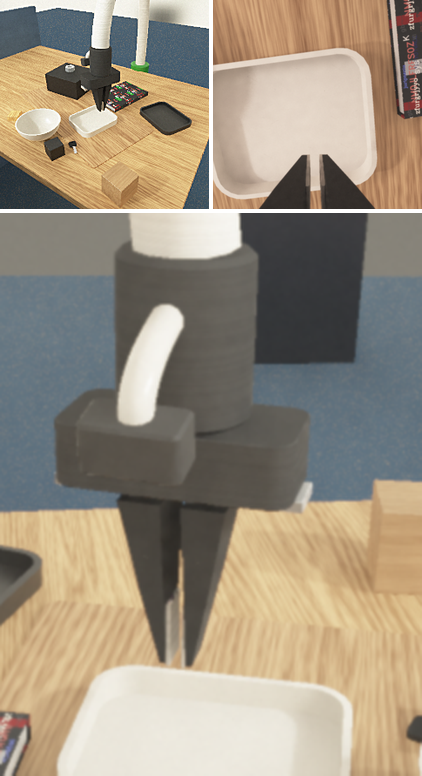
Determine whether the spot at (244, 163) is positioned at a distance of less than 30 centimetres from the camera.
Answer:
yes
At what distance from the camera does the tray at (285, 118) appear?
Answer:
around 17.8 centimetres
Next, the distance between the spot at (262, 108) and the tray at (285, 118).
Answer:
around 2.1 centimetres
Let me know the depth of the spot at (262, 108).
Answer:
around 17.6 centimetres
Guess how far the spot at (310, 33) is from the lens.
Answer:
around 16.6 centimetres
Report the depth value at the spot at (305, 5).
Answer:
around 16.1 centimetres
How much distance lies between the spot at (310, 33) and the spot at (218, 20), point to point?
Answer:
around 7.2 centimetres
How far apart, point to point, are the spot at (244, 163) and the spot at (395, 87)?
Answer:
around 14.7 centimetres
